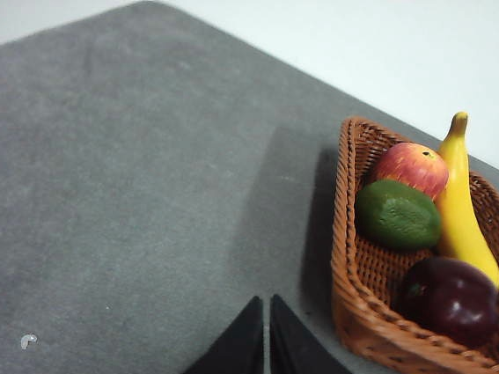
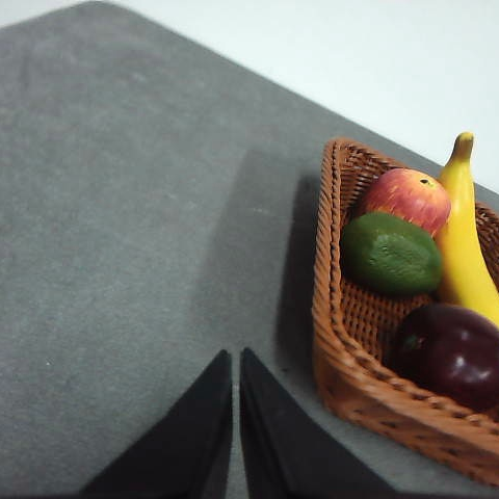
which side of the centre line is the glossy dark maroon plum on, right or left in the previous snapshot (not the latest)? right
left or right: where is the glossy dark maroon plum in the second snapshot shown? right
